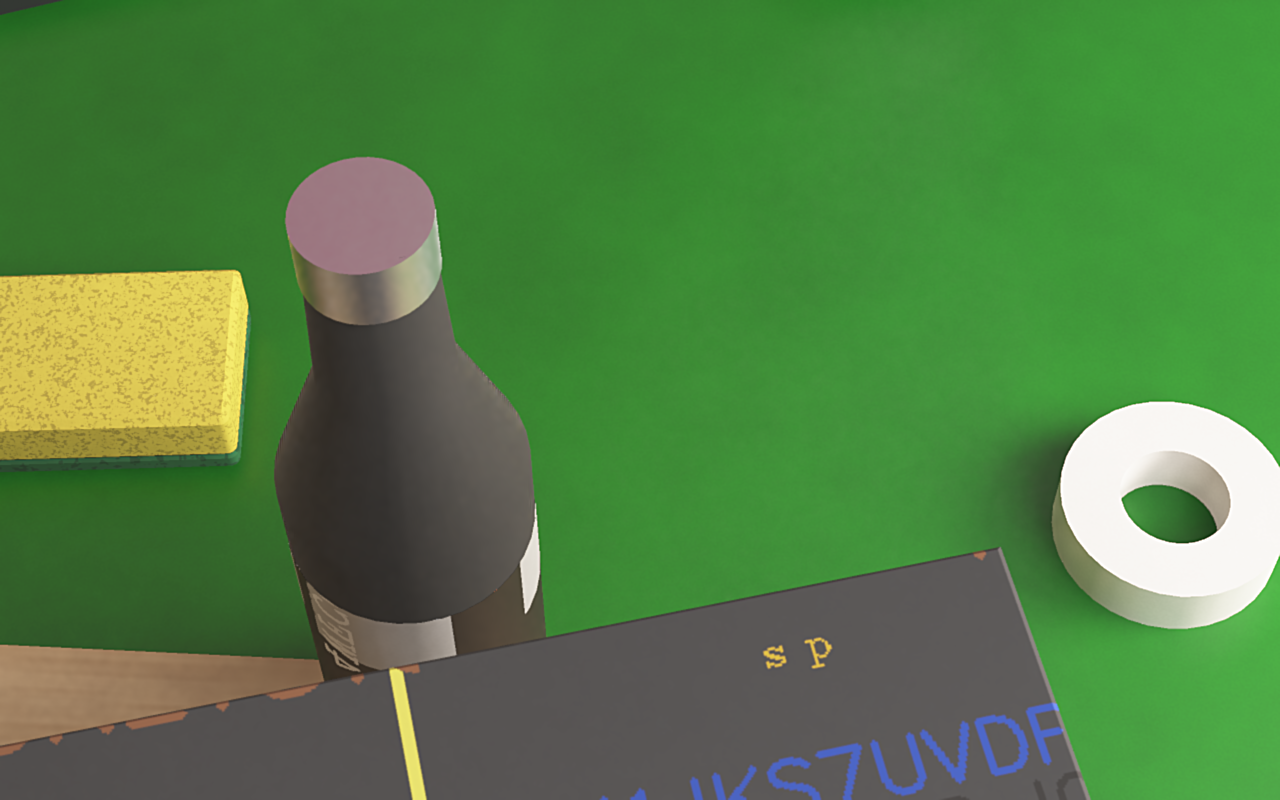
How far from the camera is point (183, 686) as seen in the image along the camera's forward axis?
66.9 centimetres

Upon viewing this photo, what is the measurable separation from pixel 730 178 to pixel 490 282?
0.089 meters

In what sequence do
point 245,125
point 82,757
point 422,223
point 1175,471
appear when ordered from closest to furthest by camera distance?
point 82,757 → point 422,223 → point 1175,471 → point 245,125

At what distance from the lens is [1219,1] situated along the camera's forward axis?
81.6 cm

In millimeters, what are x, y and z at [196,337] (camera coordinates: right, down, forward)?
(-134, -19, 707)

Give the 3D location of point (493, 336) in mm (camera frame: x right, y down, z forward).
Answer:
(-46, -20, 738)

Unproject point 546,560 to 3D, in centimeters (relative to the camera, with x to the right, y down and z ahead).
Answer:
(-2.8, 4.7, 69.2)

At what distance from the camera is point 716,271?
75.1 centimetres

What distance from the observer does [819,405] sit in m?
0.722

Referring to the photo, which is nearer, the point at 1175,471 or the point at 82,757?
the point at 82,757

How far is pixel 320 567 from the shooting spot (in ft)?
1.772

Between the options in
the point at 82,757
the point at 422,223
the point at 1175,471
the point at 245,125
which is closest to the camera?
the point at 82,757

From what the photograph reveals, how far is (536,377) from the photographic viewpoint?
72.9cm

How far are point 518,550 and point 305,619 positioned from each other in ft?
0.486

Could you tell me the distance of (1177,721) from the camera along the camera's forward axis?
662mm

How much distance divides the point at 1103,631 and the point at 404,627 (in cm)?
22.9

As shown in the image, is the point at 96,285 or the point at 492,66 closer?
the point at 96,285

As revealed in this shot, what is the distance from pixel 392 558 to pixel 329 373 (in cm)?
5.3

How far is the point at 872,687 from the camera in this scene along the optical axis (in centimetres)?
35.2

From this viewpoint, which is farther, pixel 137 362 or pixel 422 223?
pixel 137 362

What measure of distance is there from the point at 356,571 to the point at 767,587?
7.32 inches

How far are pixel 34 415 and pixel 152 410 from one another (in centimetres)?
3.5

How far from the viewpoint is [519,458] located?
54.1cm
